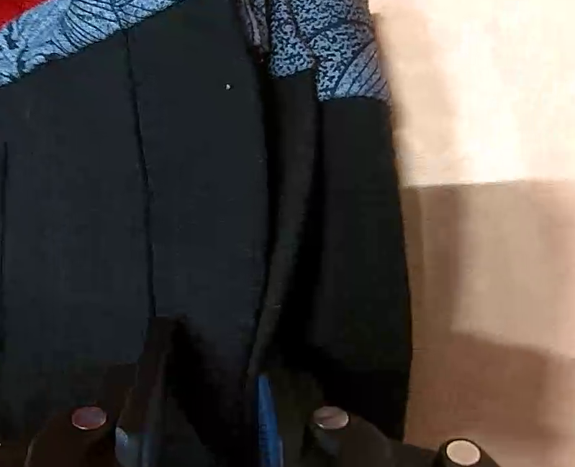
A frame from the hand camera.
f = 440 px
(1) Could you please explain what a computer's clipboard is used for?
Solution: It temporarily holds copied or cut content so that it can be pasted somewhere else.
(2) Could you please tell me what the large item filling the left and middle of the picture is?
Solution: It is a piece of black fabric with a blue patterned band along its top edge.
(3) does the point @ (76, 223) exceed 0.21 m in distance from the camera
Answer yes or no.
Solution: No.
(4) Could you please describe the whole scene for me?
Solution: A dark cloth item with folds, seams and a patterned blue strip near the top lies on a pale tan surface. Dark parts with rounded, light-coloured spots, probably belonging to the gripper, show along the bottom edge, and a bit of red is visible in the top left corner.
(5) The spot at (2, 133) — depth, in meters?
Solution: 0.15 m.
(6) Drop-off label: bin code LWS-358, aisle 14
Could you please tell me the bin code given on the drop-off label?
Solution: Bin code LWS-358
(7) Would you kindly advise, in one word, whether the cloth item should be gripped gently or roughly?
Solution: Gently
